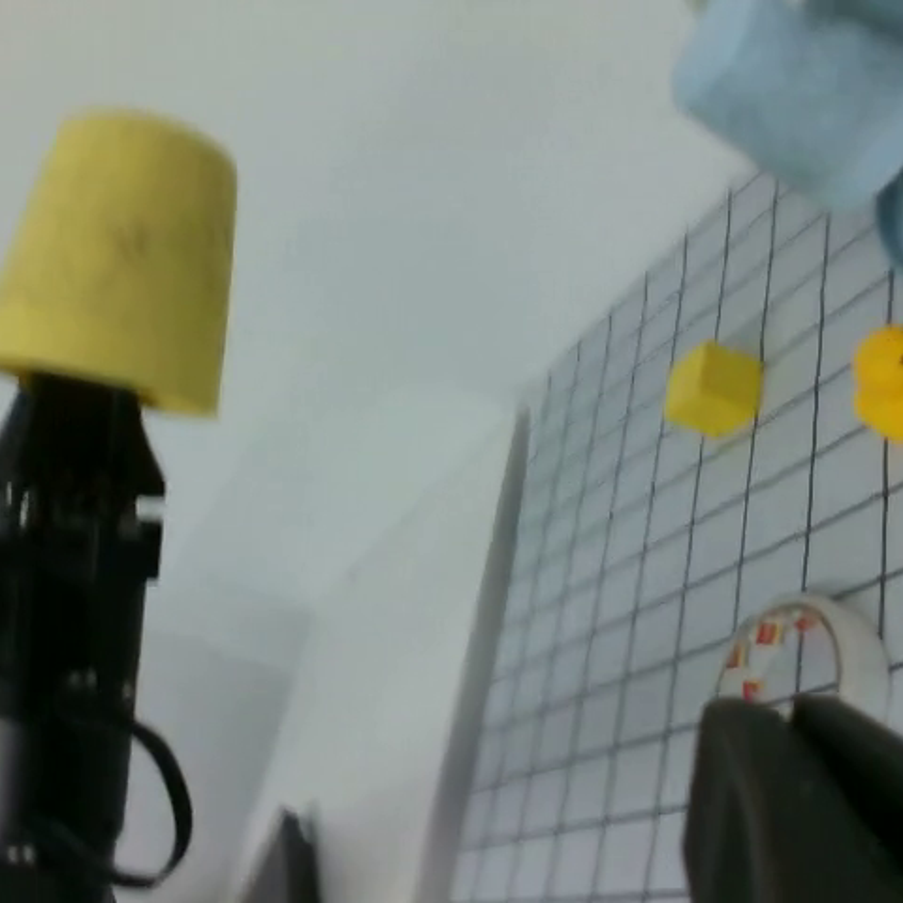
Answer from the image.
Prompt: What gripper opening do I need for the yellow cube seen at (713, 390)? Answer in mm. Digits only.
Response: 50

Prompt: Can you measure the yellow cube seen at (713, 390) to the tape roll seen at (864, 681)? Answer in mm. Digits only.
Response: 218

